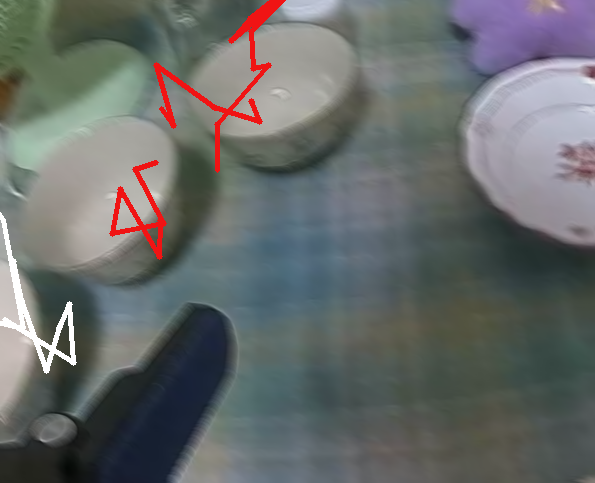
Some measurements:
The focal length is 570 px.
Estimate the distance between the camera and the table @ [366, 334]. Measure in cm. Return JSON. {"value_cm": 33.5}
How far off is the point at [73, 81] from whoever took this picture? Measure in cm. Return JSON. {"value_cm": 52.7}
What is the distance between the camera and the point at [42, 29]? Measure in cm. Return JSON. {"value_cm": 38.4}
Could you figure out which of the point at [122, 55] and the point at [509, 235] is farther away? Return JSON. {"value": "point at [122, 55]"}
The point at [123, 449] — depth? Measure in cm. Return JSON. {"value_cm": 8.0}
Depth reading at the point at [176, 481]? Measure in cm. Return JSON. {"value_cm": 31.0}
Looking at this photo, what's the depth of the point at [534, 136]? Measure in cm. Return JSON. {"value_cm": 37.8}
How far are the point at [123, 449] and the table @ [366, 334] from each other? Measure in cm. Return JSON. {"value_cm": 26.5}
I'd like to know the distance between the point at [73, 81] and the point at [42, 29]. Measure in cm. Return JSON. {"value_cm": 14.6}
